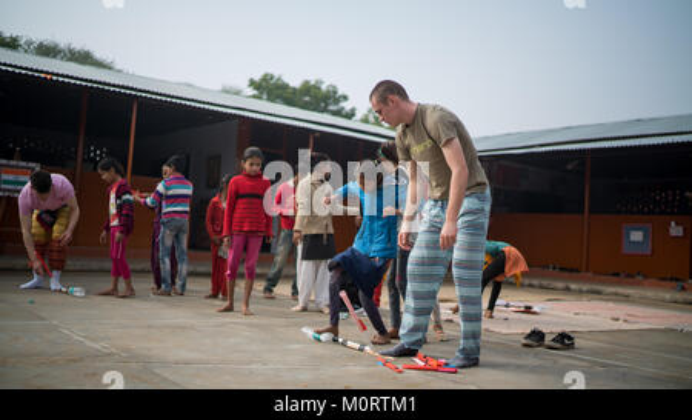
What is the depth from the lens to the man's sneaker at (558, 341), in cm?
430.5
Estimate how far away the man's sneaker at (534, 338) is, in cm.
434.0
